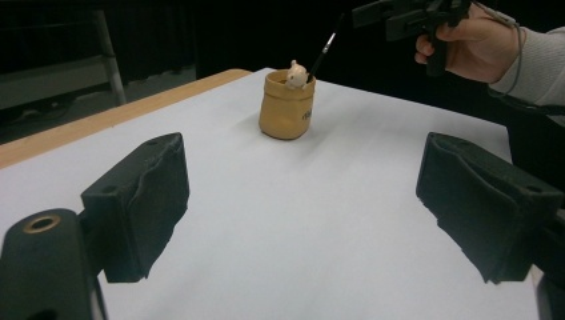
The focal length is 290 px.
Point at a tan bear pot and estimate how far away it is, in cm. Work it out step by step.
Position in the image: (285, 115)
Opposite edges: (263, 101), (310, 108)
Span in the image = √((310 − 263)² + (108 − 101)²) = 48 px
Real span ≈ 6.7 cm
Depth = focal length × real span ÷ span in the image = 290 × 6.7 ÷ 48 = 40.5 cm
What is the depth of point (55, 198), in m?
0.287
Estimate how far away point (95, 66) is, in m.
1.699
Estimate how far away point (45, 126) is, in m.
1.707
